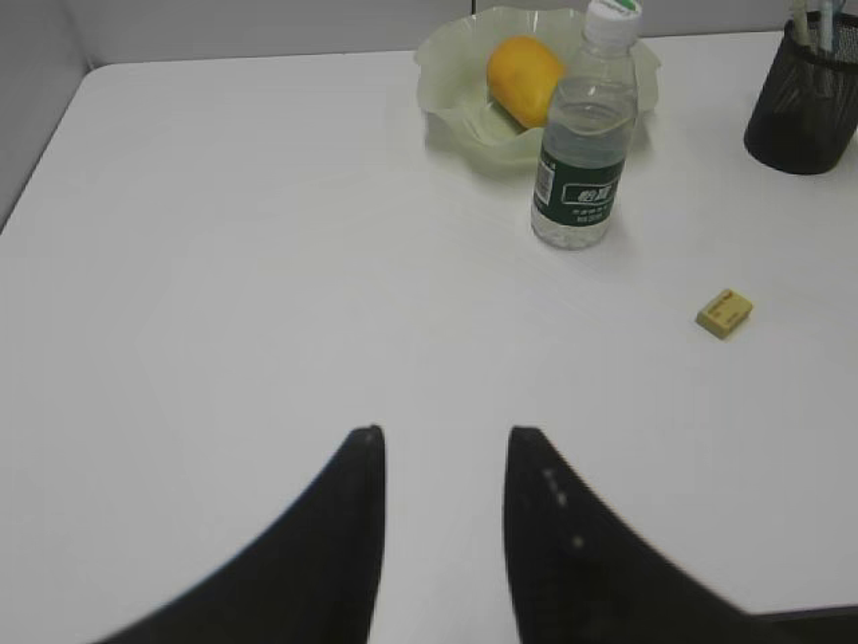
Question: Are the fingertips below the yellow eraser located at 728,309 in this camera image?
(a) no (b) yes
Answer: (b) yes

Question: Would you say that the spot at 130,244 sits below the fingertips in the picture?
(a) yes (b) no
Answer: (b) no

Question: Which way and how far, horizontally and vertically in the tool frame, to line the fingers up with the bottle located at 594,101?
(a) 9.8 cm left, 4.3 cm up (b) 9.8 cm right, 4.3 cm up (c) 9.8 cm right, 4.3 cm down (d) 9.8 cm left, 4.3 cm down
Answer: (b) 9.8 cm right, 4.3 cm up

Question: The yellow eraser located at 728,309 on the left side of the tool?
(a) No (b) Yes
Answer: (a) No

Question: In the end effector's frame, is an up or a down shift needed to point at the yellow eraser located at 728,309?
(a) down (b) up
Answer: (a) down

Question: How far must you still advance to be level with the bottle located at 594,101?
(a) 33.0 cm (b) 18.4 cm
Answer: (a) 33.0 cm

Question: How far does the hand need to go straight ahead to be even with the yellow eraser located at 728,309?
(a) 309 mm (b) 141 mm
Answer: (a) 309 mm

